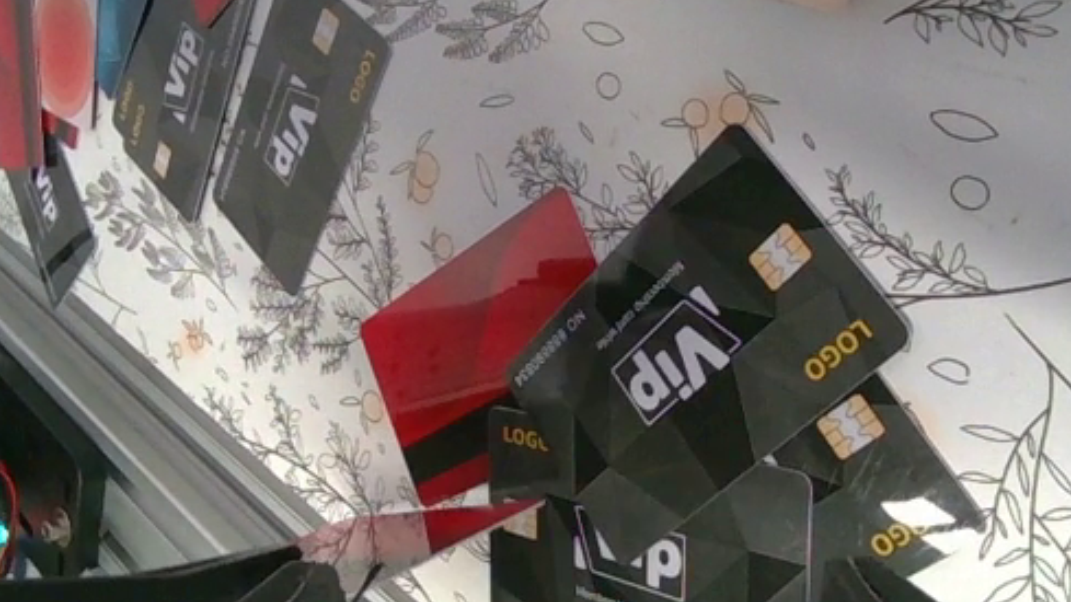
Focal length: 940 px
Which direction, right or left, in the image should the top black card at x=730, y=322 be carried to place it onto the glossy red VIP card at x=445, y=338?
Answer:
Left.
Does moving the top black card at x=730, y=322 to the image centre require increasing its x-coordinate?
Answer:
No.
